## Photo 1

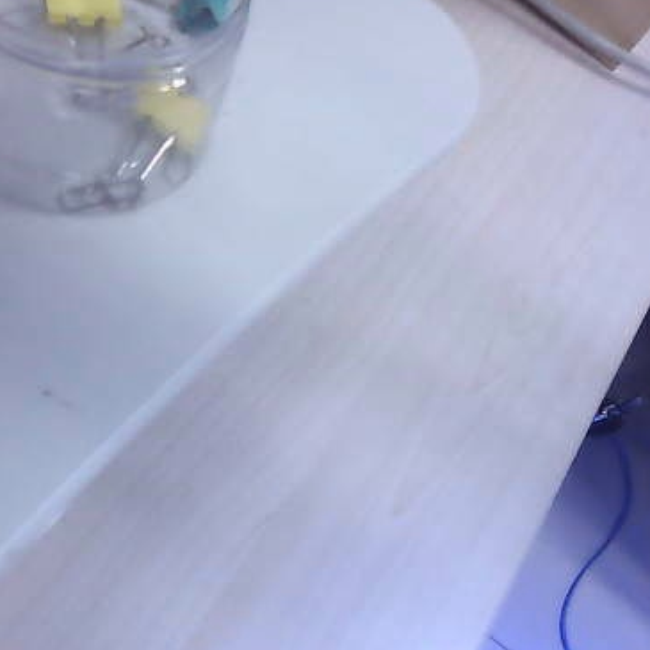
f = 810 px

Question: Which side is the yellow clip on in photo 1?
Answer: left

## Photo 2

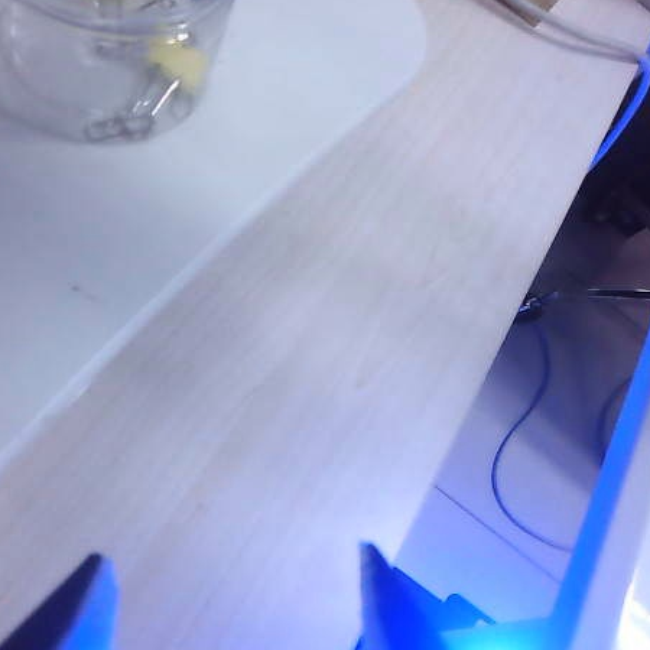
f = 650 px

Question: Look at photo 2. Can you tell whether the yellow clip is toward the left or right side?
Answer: left

